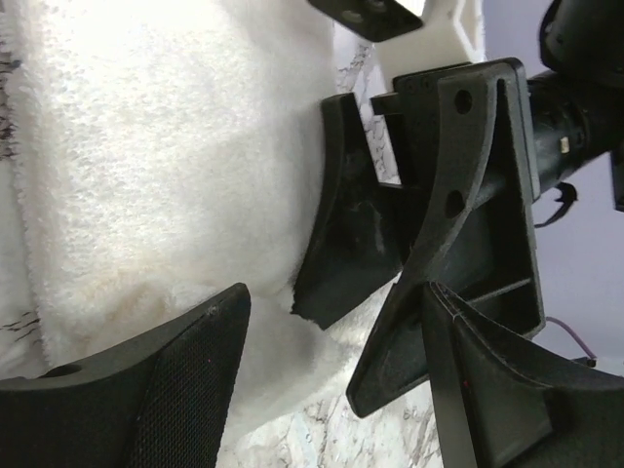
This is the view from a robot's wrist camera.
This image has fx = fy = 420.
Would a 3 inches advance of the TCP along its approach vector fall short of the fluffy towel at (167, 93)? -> No
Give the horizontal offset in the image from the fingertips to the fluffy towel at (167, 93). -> My estimate is 57 millimetres to the left.
